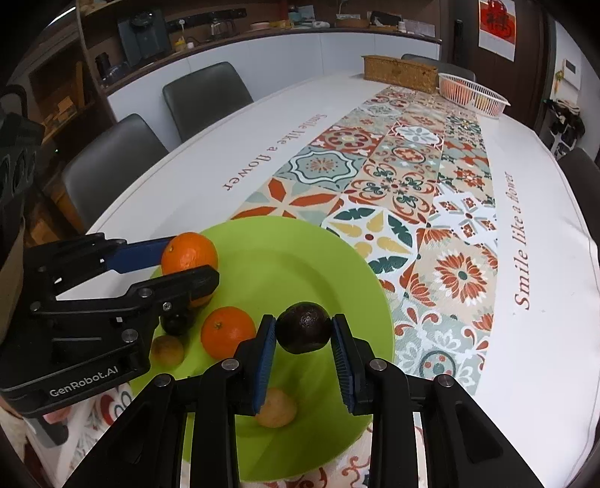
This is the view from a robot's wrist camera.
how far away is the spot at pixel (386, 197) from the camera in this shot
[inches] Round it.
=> Around 9 in
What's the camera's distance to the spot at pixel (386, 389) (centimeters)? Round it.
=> Around 6 cm
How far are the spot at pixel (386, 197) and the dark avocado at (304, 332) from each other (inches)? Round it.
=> Around 8 in
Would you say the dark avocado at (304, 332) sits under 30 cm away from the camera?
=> Yes
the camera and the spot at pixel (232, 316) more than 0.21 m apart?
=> No
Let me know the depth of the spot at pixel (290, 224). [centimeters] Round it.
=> Around 21 cm
